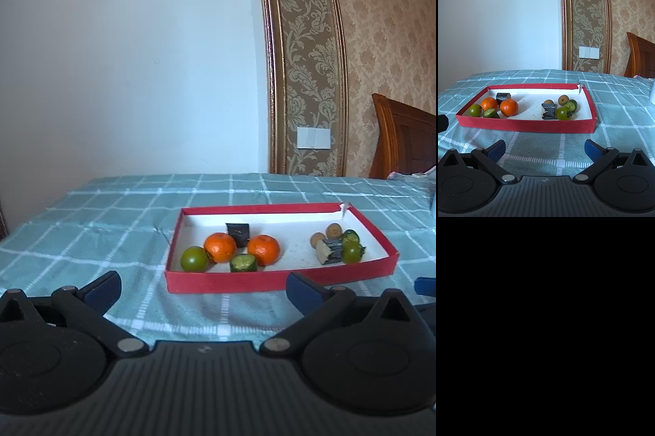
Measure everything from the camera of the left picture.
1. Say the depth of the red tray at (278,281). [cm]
27.2 centimeters
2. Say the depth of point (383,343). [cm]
5.3 centimeters
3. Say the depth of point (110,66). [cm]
76.1 centimeters
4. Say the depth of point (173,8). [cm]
70.9 centimeters
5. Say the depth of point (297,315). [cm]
24.4 centimeters
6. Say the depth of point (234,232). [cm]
35.4 centimeters
